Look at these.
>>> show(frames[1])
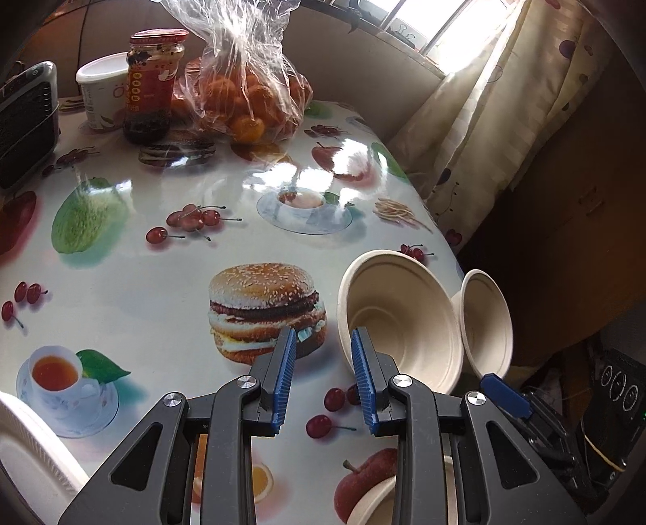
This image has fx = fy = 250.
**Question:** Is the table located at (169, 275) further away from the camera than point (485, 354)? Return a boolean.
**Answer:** false

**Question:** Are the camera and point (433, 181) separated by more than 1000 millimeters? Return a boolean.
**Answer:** false

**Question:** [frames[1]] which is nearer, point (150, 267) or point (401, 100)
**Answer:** point (150, 267)

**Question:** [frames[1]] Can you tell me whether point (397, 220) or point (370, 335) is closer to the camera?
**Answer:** point (370, 335)

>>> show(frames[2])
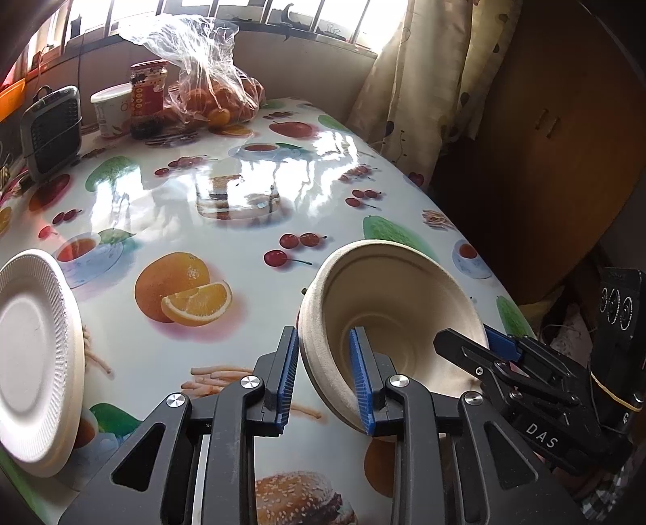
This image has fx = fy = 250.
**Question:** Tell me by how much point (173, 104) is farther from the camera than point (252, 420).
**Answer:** about 244 millimeters

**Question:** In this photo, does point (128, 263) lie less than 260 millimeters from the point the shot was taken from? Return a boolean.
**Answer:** true

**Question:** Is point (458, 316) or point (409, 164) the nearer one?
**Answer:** point (458, 316)

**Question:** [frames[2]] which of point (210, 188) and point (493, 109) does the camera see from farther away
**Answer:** point (493, 109)

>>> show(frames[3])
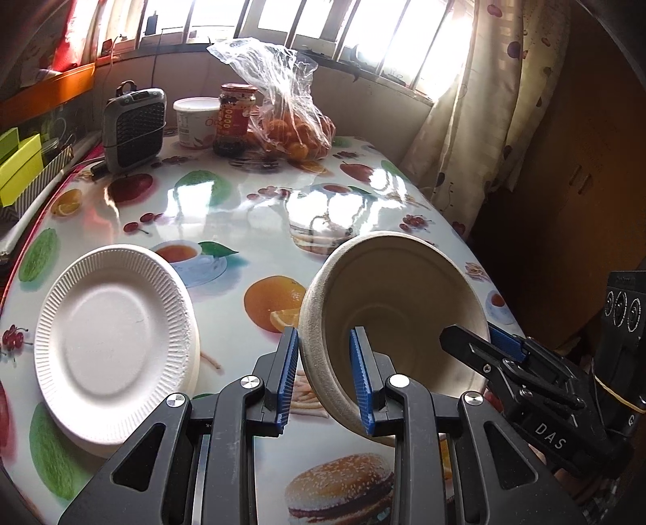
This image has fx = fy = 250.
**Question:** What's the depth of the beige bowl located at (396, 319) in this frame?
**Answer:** about 180 millimeters

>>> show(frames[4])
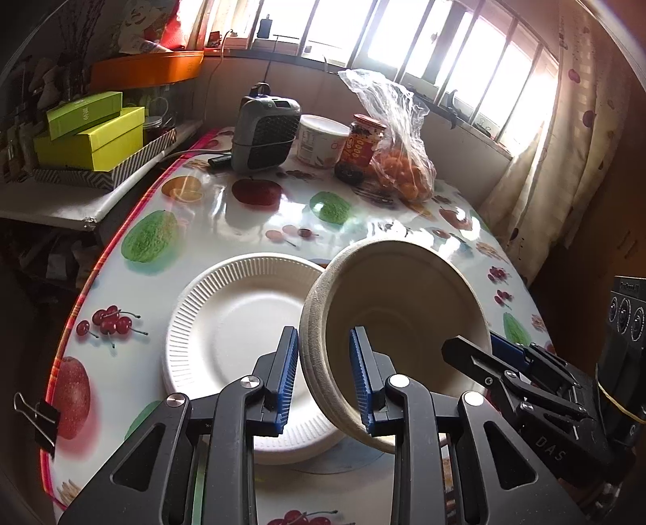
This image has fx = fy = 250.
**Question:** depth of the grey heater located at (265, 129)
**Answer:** about 327 millimeters

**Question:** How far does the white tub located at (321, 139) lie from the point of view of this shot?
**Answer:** about 432 millimeters

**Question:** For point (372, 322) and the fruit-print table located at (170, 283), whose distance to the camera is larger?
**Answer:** the fruit-print table located at (170, 283)

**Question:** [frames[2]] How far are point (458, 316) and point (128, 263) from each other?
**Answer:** about 268 millimeters

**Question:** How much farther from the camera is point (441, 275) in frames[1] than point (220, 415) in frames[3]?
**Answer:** 240 millimeters

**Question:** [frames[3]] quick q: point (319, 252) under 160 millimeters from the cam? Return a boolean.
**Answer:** false

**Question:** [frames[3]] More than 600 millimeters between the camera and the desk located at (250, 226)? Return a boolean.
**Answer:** false

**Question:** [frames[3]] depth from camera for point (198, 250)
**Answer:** about 245 millimeters

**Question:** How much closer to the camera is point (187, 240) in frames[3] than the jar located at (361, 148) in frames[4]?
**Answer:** 165 millimeters

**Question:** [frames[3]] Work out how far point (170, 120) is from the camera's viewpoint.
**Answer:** about 466 millimeters

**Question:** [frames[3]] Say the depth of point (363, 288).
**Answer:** about 167 millimeters

